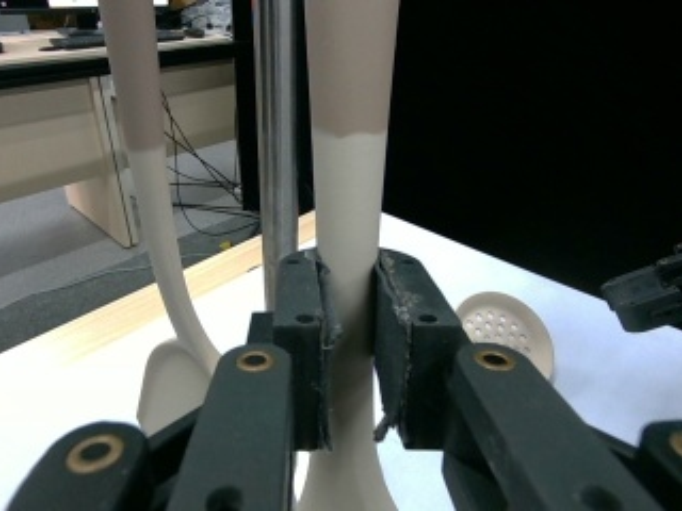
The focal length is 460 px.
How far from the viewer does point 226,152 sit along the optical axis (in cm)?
203.8

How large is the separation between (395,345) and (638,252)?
1.271m

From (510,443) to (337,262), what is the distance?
4.8 centimetres

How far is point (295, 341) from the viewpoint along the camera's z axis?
0.075 meters

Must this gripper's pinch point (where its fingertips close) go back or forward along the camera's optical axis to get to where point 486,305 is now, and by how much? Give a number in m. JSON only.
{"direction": "forward", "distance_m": 0.340}

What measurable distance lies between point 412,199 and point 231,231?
2.664 ft

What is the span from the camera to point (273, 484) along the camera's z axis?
0.049m

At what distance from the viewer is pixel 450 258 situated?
2.022 feet

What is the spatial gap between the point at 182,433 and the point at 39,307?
67.63 inches

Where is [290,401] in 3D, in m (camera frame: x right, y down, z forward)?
(-0.007, 0.020, 0.063)

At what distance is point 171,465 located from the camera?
65mm

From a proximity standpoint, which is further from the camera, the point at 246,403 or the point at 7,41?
the point at 7,41

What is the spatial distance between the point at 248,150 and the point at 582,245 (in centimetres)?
107.0

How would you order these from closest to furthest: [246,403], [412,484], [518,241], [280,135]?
1. [246,403]
2. [280,135]
3. [412,484]
4. [518,241]

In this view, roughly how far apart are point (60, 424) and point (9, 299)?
144.5 cm

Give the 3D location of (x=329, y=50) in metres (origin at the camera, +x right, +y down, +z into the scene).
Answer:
(-0.002, -0.033, 0.075)

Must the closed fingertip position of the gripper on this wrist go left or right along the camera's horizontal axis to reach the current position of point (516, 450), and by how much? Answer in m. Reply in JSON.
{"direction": "right", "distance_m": 0.019}

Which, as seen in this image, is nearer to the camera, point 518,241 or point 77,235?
point 518,241

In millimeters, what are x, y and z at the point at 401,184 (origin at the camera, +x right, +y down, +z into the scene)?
(190, -227, 1492)

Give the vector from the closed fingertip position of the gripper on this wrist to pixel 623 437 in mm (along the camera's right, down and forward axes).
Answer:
(232, 143, 284)

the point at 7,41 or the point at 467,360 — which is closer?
the point at 467,360

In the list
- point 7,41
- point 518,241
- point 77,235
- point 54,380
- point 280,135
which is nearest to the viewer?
point 280,135

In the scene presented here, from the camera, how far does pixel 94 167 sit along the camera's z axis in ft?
5.115

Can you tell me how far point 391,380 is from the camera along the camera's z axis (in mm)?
86

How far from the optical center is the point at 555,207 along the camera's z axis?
122.4 centimetres

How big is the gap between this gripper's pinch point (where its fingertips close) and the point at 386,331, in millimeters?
27

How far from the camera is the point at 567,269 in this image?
1266 millimetres
